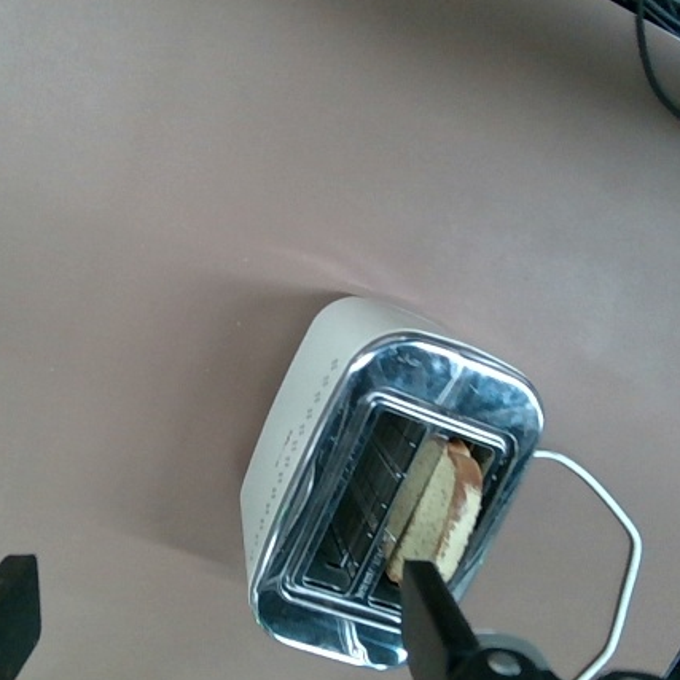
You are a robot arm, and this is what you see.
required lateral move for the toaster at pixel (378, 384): right
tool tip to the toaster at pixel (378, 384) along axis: 24 cm
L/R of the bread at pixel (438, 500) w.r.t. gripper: right
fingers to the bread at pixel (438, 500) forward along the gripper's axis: 23 cm
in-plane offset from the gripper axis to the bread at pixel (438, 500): right 12 cm and down 7 cm
